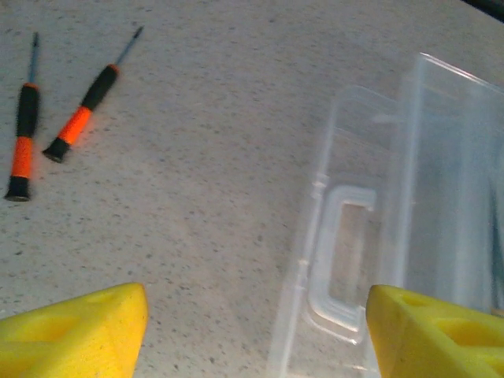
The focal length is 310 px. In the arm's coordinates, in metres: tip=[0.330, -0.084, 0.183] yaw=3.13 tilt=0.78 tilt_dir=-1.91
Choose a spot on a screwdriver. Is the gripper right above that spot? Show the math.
Screwdriver: at (18, 192)
Going straight down, the gripper lands at: (193, 280)
Offset right in the image ~ -0.132 m
Offset up in the image ~ 0.061 m
Image right, in the arm's axes = (cos(yaw), sin(yaw)) = (cos(3.13), sin(3.13)) = (-1.000, 0.012)
Image up, in the arm's axes = (-sin(yaw), cos(yaw)) = (-0.012, -1.000)
Move = offset right * image right + offset up * image up = -0.132 * (-1.000, 0.012) + 0.061 * (-0.012, -1.000) = (0.131, -0.063) m
Goal = tip + move = (0.330, -0.084) + (0.131, -0.063) = (0.461, -0.147) m
Length of the move = sqrt(0.131**2 + (-0.063)**2) = 0.145 m
Lined up (within 0.02 m)? 0.145 >= 0.02, so no
